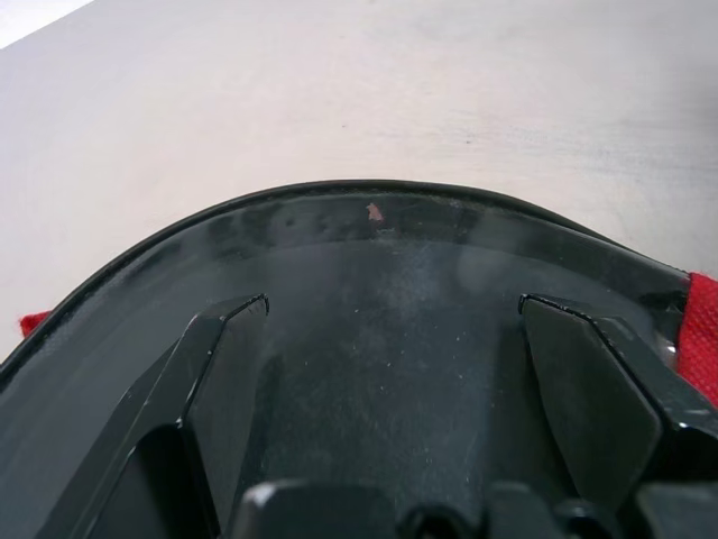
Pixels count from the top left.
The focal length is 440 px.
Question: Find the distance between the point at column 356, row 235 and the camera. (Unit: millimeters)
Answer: 132 millimeters.

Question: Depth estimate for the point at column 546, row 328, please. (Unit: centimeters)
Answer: 9.4 centimeters.

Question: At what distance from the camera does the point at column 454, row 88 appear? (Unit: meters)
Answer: 0.195 meters.

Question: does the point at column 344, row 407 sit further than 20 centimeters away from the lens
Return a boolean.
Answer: False

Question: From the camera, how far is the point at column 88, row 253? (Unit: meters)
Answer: 0.162 meters.

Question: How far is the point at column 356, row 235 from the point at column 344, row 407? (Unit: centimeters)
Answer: 5.2 centimeters.

